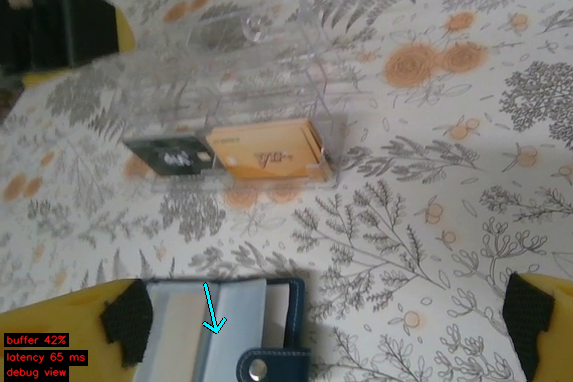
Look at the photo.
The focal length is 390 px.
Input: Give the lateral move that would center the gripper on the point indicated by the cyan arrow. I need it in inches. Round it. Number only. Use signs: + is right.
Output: -3
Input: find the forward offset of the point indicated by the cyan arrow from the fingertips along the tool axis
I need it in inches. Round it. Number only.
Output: 5
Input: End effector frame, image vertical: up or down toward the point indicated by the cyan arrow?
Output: down
